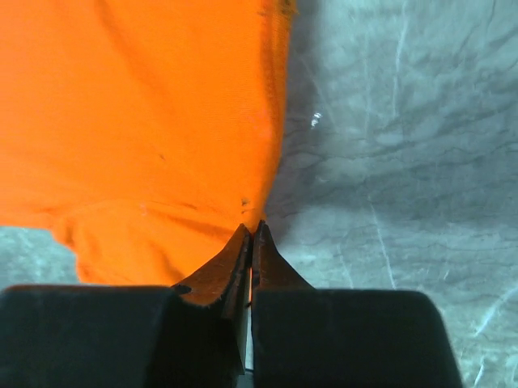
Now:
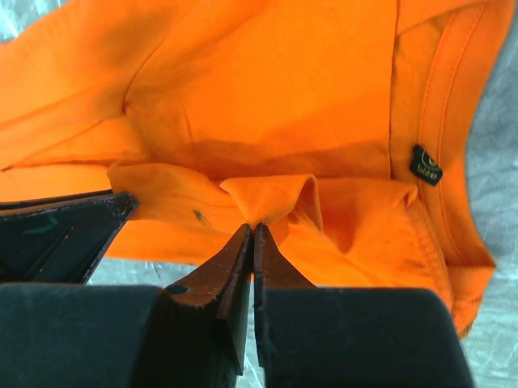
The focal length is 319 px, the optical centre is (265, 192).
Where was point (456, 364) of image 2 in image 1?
on the gripper
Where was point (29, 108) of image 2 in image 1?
out of view
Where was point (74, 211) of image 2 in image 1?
out of view
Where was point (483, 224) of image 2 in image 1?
out of view
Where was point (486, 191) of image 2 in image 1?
out of view
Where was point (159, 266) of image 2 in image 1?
out of view
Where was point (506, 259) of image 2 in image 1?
out of view
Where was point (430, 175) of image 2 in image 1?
out of view
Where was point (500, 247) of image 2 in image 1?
out of view
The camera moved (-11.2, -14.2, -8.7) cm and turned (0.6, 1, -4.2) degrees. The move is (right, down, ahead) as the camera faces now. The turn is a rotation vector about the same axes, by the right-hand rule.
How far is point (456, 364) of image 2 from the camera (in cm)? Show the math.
In image 1: it moves with the camera, so can't triangulate
Estimated depth ≈ 3.0 cm
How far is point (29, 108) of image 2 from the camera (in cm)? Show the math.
In image 1: out of view, so can't triangulate
Estimated depth ≈ 27.5 cm
